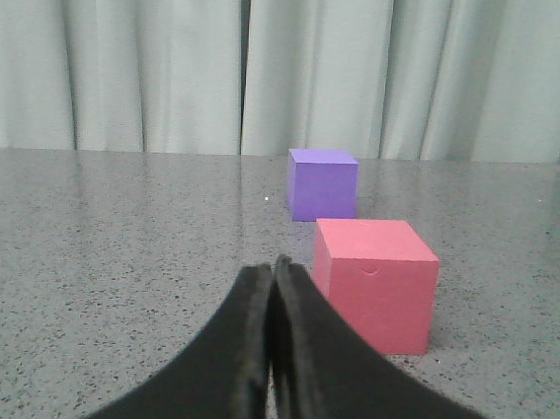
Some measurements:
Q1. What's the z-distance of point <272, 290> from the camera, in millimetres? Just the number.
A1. 109

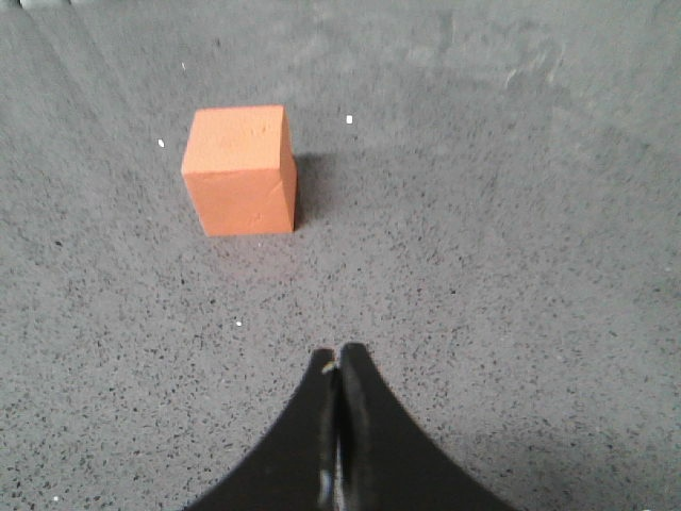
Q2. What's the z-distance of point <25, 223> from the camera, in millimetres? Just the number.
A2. 381

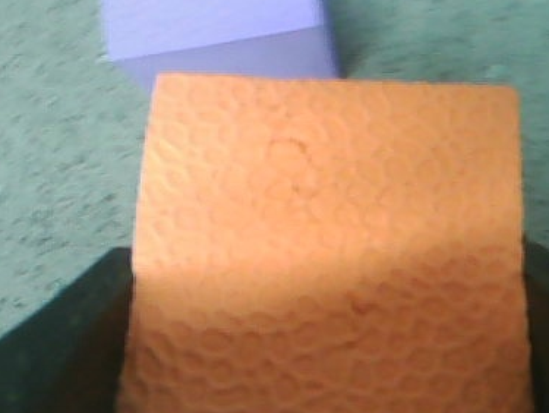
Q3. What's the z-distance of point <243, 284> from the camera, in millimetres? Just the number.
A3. 106

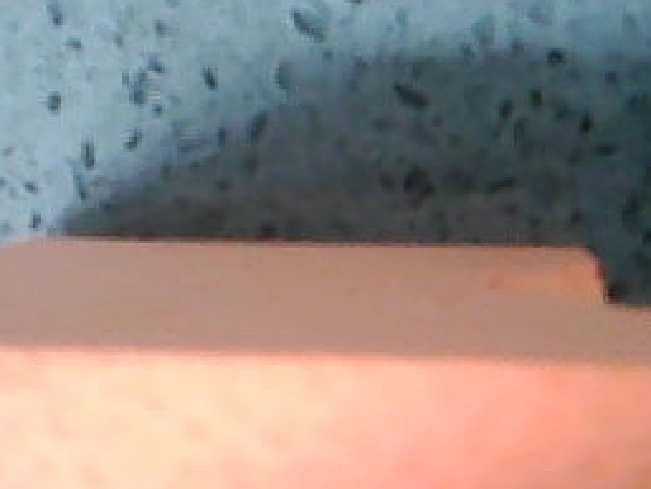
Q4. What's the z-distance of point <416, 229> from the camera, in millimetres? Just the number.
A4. 136

